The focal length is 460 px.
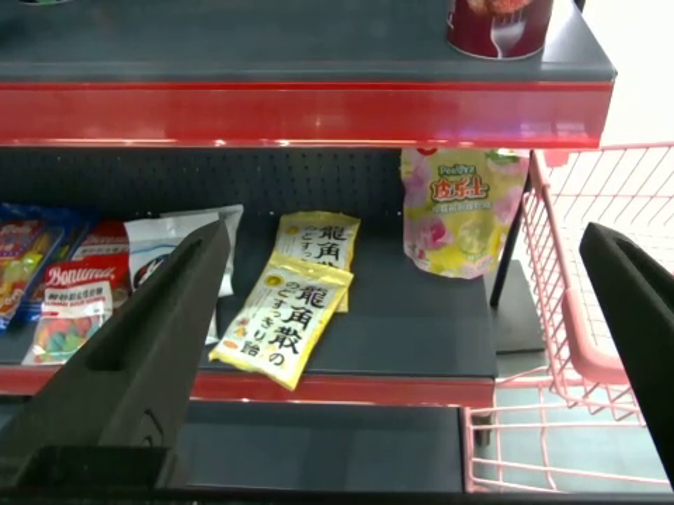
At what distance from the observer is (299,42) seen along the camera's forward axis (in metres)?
0.32

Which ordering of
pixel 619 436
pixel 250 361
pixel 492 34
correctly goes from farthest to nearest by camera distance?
pixel 619 436 > pixel 250 361 > pixel 492 34

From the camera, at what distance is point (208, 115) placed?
300mm

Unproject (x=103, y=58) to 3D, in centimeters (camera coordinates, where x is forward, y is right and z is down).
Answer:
(31.7, -15.5, -12.9)

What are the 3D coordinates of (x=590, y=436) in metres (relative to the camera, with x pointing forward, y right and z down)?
(0.992, 0.564, 0.412)

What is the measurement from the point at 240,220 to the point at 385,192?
251 mm

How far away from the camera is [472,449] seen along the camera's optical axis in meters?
0.89

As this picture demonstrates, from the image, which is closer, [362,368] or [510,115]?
[510,115]

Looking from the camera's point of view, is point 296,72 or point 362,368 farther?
point 362,368

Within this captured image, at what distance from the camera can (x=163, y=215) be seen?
2.658ft

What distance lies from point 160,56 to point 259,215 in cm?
49.2

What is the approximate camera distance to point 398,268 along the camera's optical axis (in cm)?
71.5

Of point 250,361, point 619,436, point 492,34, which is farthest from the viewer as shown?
point 619,436

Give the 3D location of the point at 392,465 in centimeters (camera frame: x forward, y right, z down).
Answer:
(89.5, 10.8, 41.6)

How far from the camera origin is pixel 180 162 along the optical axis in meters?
0.75

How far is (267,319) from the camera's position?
64.2cm

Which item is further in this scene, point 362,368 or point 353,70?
point 362,368

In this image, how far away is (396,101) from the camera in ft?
0.93

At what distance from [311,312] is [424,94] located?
41.5cm

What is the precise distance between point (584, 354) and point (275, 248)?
1.597 ft

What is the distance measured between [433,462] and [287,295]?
49.0 cm

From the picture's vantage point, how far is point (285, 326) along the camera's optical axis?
2.071ft

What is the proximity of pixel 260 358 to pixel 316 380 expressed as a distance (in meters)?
0.08
